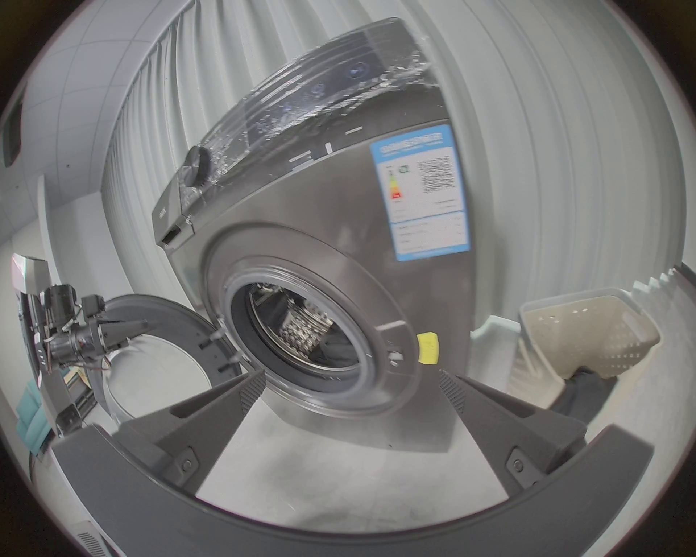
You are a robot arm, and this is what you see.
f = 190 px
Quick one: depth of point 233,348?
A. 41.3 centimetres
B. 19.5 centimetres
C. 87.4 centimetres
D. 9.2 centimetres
A. 41.3 centimetres

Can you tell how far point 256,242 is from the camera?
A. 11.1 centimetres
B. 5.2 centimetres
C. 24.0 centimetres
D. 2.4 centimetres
C. 24.0 centimetres

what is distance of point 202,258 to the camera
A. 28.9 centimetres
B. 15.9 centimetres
A. 28.9 centimetres

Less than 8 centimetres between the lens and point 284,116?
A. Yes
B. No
B. No

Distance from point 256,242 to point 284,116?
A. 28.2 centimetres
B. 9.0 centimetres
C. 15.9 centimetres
C. 15.9 centimetres

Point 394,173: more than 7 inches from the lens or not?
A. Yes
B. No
B. No

